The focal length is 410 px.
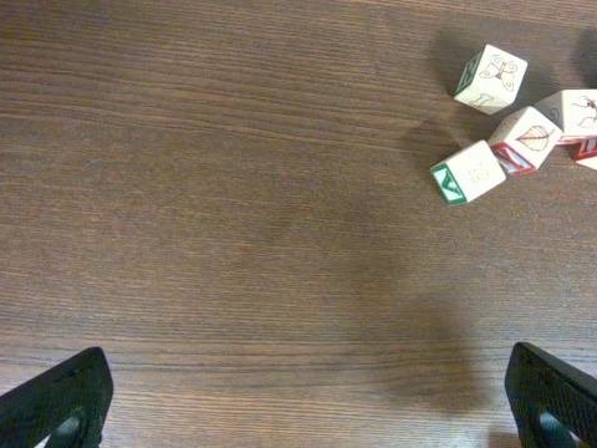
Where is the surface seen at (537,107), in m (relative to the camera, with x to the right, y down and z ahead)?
(0.169, -0.082, 0.277)

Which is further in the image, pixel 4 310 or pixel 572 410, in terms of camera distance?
pixel 4 310

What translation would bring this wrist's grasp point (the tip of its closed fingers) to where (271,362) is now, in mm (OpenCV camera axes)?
(-20, 60, 178)

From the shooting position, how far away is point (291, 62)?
28.1 centimetres

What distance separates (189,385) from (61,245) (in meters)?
0.12

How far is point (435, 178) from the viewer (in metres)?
0.28

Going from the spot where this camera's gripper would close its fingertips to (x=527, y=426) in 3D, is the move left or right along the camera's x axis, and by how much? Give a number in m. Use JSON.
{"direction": "right", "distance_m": 0.047}

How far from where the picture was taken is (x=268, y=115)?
11.00 inches

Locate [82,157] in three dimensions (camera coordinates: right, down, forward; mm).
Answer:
(-143, -44, 273)

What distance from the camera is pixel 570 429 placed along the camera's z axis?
7.1 centimetres

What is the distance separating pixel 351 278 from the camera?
10.93 inches

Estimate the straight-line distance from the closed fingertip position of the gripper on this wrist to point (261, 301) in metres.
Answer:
0.18

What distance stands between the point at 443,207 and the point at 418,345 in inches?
3.87

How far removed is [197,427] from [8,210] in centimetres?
18.9

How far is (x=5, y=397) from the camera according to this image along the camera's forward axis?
0.231ft

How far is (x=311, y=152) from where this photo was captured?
0.28 meters

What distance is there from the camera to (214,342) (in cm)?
27.2

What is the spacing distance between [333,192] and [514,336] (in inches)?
6.50

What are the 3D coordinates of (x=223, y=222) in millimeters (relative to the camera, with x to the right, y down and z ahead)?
(-50, -1, 275)

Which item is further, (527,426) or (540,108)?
(540,108)

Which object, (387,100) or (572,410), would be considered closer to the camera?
(572,410)

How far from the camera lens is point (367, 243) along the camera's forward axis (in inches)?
10.98

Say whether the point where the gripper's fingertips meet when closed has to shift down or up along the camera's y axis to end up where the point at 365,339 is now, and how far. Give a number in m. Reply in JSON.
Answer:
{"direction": "down", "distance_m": 0.045}

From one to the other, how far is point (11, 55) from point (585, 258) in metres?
0.42

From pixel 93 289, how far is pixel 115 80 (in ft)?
0.46
